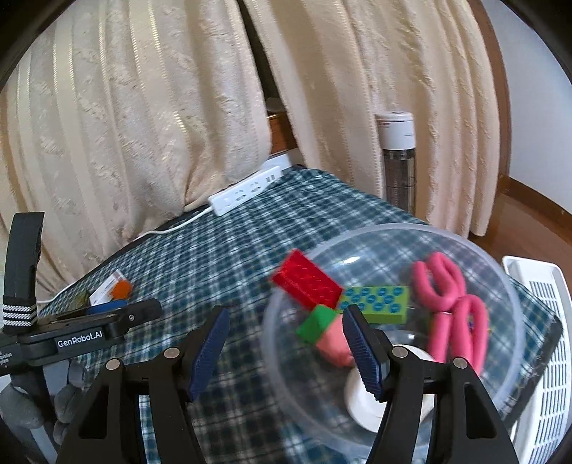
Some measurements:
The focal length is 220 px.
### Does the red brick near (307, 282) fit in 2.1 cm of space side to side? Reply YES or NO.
NO

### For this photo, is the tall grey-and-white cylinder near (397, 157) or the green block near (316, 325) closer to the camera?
the green block

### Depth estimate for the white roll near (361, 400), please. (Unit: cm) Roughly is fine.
11 cm

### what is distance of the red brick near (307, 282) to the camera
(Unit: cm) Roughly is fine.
19 cm

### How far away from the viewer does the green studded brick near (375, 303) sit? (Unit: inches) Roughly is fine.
7 in

